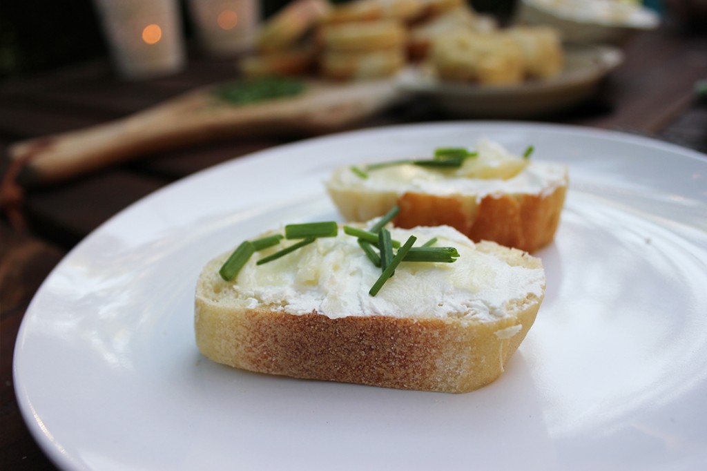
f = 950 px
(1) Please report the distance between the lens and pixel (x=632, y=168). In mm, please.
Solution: approximately 275 millimetres
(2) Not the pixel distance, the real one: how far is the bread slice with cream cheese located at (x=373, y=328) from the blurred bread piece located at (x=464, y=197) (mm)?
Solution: approximately 60 millimetres
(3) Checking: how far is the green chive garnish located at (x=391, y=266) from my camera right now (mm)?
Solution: approximately 210 millimetres
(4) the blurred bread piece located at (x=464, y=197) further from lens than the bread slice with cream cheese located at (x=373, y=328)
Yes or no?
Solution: yes
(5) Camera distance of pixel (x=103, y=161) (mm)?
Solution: approximately 379 millimetres
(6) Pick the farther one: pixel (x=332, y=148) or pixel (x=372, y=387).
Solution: pixel (x=332, y=148)
